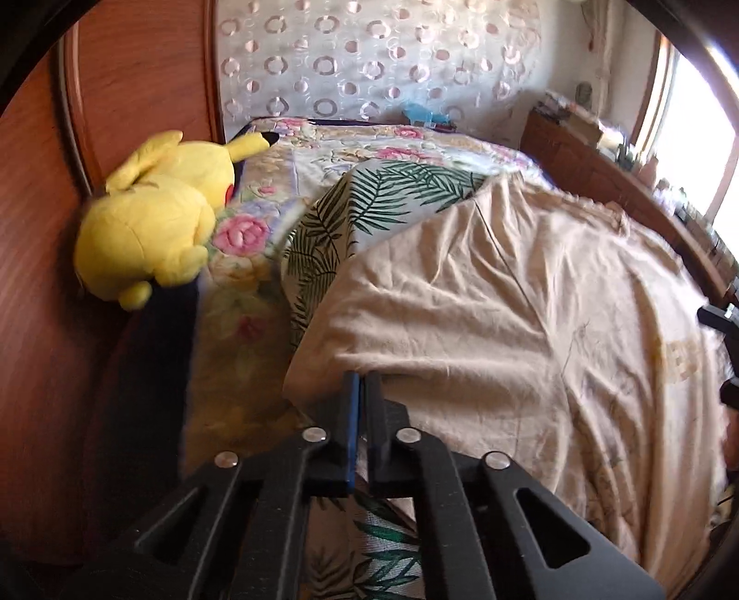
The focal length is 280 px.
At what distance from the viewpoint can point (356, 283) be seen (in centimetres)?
15.8

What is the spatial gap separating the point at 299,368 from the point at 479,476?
0.105 meters

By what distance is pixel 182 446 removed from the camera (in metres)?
0.282

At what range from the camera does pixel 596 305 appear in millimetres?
166

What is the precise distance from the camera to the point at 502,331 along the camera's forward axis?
0.473ft

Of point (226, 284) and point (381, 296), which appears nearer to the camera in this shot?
point (381, 296)

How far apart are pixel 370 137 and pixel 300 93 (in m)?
0.880

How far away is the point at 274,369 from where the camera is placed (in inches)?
14.37

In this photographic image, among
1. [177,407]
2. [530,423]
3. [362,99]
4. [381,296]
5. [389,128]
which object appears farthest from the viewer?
[362,99]

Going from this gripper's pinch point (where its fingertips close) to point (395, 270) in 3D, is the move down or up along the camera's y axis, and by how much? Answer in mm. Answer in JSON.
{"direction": "up", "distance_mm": 58}

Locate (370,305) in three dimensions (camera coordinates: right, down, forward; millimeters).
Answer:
(4, -2, 149)

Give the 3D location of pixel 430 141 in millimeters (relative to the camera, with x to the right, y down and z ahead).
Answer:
(300, -748, 1078)

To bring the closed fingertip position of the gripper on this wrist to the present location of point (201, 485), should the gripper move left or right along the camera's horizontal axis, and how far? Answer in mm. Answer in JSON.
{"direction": "left", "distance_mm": 42}

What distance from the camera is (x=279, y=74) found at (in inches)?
50.09

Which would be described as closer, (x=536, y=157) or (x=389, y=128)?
(x=389, y=128)

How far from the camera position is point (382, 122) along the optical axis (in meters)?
1.622

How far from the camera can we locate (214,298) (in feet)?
1.307

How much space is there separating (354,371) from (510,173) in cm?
30.1

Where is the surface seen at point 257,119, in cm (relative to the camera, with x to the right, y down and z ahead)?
(-46.9, -85.3, 100.6)

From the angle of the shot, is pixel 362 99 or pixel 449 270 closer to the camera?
pixel 449 270

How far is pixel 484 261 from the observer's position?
0.586ft

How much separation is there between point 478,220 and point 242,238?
418 mm

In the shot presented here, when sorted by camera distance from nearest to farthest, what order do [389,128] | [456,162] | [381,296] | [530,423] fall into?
1. [530,423]
2. [381,296]
3. [456,162]
4. [389,128]

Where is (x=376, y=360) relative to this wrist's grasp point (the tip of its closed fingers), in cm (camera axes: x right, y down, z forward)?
(0.7, -1.2, -0.2)

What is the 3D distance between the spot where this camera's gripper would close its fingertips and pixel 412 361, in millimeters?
26

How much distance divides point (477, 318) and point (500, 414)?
0.179 ft

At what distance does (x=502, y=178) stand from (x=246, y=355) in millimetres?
388
